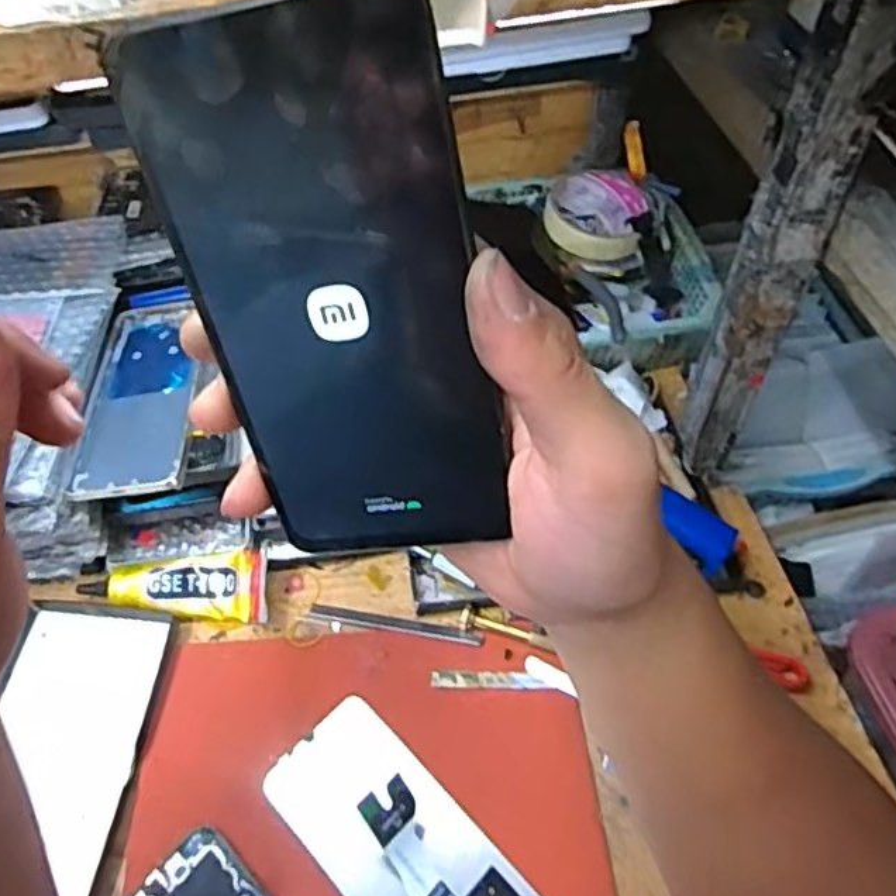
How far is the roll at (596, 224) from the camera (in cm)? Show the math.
Opposite edges: (542, 214), (650, 214)
Physical span ≈ 9.0 cm
Span in pixels = 650 - 542 = 108 px
Focal length ≈ 790 px
Distance from the camera = focal length · physical span / span in pixels = 790 · 9.0 / 108 = 65.8 cm
